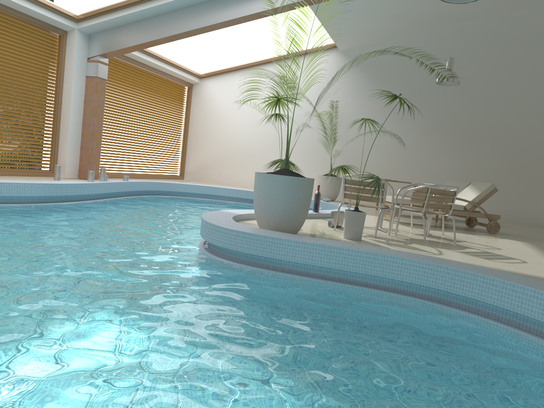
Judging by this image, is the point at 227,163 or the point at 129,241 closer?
the point at 129,241

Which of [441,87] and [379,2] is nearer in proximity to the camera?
[379,2]

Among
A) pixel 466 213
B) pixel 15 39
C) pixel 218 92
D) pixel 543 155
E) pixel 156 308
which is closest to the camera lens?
pixel 156 308

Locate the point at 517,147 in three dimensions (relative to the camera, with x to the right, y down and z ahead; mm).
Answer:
(6169, -1410, 11855)

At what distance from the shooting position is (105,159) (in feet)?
38.3

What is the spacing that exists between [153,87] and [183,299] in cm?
1105

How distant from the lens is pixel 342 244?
4396mm

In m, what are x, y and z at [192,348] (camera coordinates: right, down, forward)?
(-0.41, 0.75, 2.45)

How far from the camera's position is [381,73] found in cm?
1285

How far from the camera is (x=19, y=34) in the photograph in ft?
29.0

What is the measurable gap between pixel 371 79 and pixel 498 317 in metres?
10.3

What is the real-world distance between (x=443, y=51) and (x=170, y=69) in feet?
24.0

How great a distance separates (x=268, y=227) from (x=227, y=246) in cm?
58

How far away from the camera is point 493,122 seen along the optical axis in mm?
12006

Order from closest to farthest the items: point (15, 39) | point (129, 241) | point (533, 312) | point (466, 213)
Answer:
point (533, 312), point (129, 241), point (466, 213), point (15, 39)

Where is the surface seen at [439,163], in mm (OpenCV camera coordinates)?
(4432, -1061, 12459)

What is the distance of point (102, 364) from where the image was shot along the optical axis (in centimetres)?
215

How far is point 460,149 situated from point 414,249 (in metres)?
8.12

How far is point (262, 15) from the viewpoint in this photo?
8863mm

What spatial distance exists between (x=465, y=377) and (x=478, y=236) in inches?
211

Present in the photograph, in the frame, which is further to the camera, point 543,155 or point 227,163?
point 227,163

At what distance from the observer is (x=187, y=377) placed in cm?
211

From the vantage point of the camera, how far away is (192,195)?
460 inches
